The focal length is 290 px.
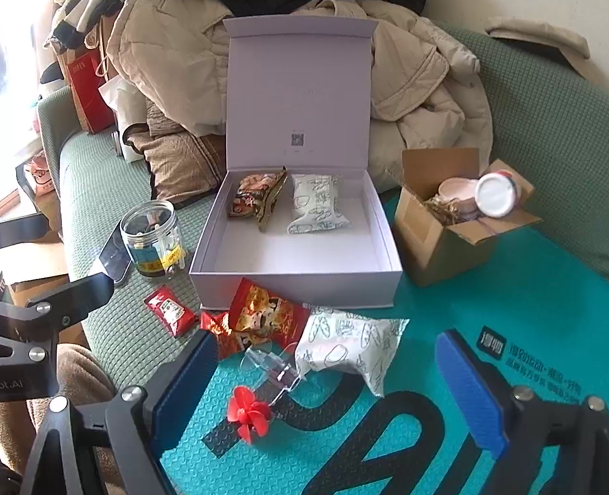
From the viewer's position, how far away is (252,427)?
0.749 ft

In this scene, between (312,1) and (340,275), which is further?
(312,1)

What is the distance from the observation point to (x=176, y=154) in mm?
466

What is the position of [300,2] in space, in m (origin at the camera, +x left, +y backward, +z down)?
(0.020, -0.447, -0.505)

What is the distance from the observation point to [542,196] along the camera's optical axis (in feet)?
1.385

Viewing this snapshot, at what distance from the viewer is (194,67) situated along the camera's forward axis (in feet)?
1.187

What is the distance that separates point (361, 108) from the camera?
0.413m

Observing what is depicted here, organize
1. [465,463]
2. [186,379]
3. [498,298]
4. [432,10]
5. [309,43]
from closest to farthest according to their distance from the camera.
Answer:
1. [186,379]
2. [465,463]
3. [498,298]
4. [309,43]
5. [432,10]

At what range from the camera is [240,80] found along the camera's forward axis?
395 millimetres

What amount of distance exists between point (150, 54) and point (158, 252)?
11.75 inches

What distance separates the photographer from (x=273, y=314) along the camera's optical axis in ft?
0.927

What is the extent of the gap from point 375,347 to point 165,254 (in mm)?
264

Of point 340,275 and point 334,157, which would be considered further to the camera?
point 334,157

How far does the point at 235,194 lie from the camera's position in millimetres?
459

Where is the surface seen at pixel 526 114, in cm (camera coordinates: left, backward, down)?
(-40.3, -38.3, -25.0)

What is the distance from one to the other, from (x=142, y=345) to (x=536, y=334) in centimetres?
49.3

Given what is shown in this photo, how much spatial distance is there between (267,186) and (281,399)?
282 millimetres

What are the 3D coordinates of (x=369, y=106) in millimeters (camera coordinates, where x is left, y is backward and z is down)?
(-98, -412, -220)

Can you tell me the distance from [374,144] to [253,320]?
0.331m

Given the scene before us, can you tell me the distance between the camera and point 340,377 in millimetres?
270

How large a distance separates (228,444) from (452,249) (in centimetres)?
31.7

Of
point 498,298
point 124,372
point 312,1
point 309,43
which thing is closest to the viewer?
point 124,372

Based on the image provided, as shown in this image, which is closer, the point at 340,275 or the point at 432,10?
the point at 340,275
